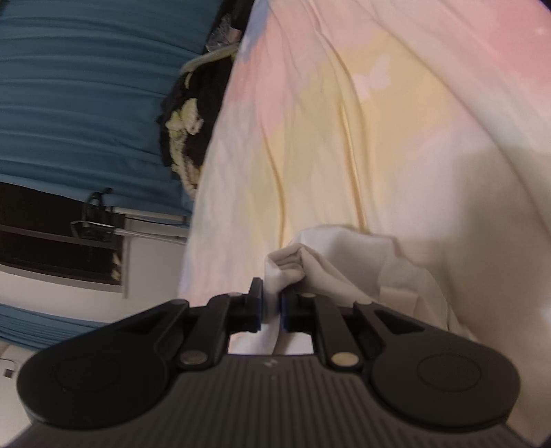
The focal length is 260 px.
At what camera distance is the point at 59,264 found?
1460mm

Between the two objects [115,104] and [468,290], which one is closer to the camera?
[468,290]

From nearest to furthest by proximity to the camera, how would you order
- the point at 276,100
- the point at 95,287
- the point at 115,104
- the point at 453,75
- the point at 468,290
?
the point at 468,290
the point at 453,75
the point at 276,100
the point at 115,104
the point at 95,287

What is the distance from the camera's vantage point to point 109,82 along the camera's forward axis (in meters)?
1.14

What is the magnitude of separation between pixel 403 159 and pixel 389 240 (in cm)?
6.6

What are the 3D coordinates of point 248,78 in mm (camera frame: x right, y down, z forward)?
(-43, -293, 464)

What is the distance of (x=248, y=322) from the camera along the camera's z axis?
9.3 centimetres

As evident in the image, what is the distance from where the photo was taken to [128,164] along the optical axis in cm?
137.4

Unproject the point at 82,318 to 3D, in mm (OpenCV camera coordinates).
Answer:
(-1465, 746, 1516)

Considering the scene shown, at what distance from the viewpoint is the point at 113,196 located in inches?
49.03

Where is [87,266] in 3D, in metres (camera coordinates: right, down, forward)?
(-1.388, 0.334, 1.584)

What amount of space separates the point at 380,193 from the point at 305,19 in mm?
331

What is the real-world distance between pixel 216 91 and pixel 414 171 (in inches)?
40.66

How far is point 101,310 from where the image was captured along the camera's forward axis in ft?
5.21

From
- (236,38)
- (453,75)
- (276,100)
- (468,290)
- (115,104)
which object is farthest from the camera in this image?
(115,104)

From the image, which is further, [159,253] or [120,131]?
[159,253]

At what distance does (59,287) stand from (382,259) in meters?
2.09

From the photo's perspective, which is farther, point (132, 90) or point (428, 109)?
point (132, 90)

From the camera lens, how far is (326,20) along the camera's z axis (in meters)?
0.28

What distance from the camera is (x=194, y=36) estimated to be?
126.3 centimetres

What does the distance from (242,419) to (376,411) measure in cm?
2.7

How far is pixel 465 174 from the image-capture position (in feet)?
0.44

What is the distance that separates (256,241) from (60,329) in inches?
80.20
